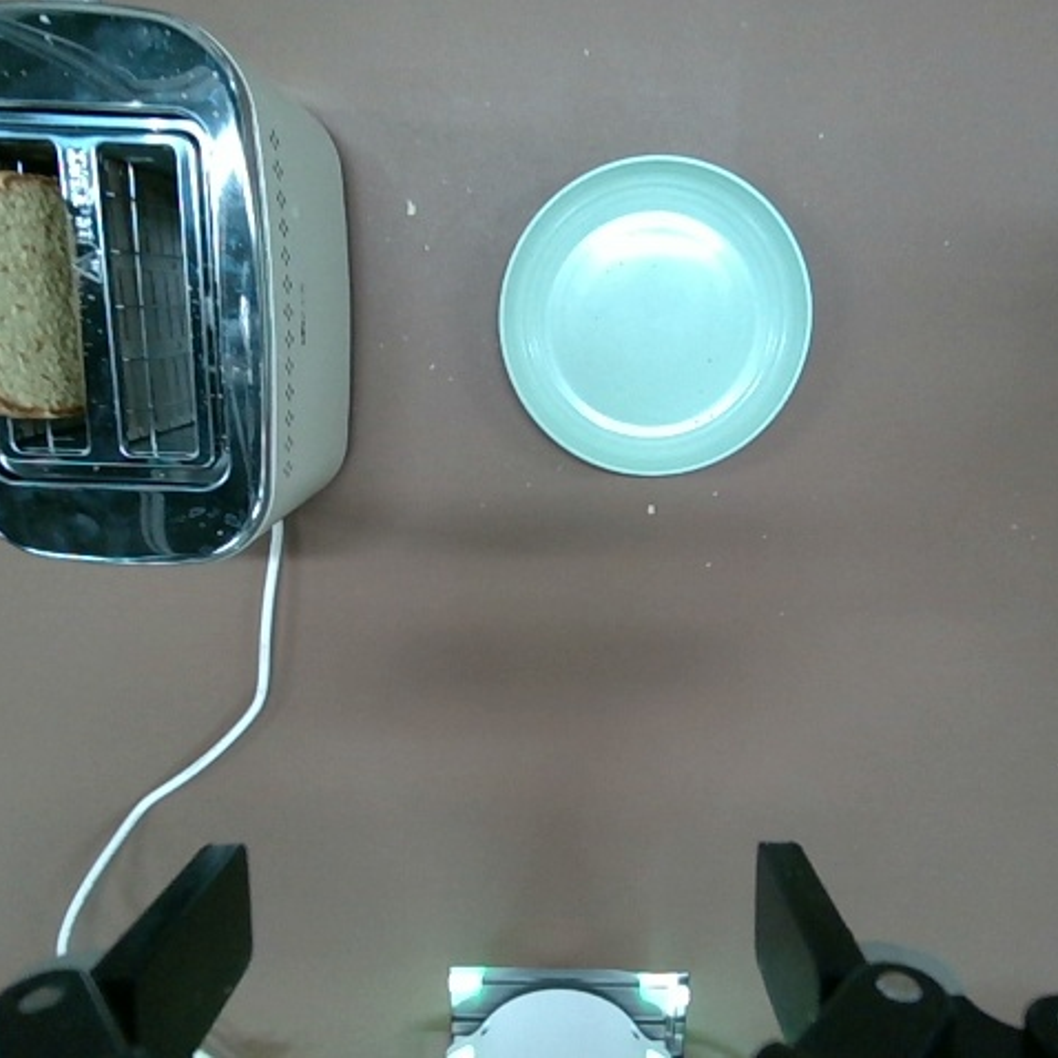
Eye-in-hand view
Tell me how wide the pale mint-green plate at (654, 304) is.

20 centimeters wide.

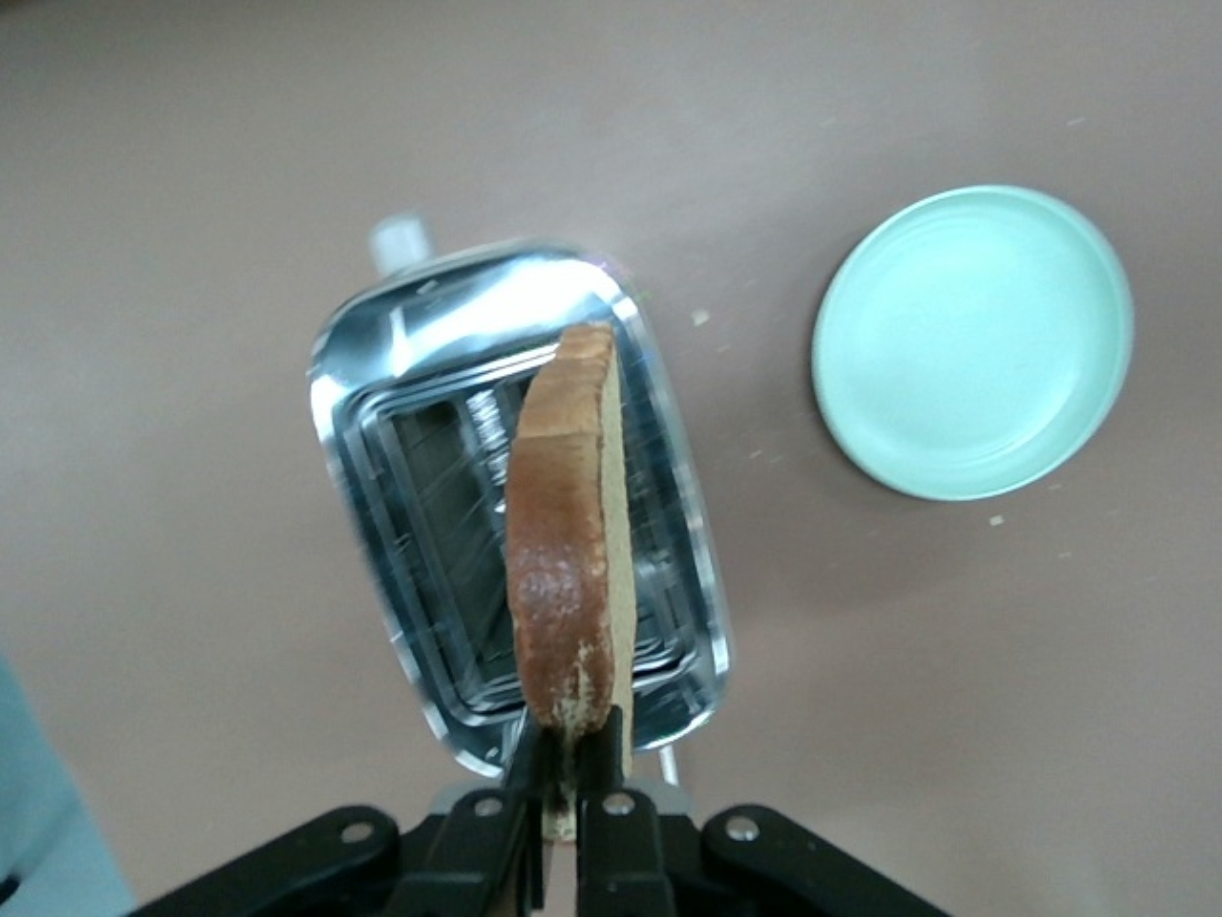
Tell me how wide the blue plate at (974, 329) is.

20 centimeters wide.

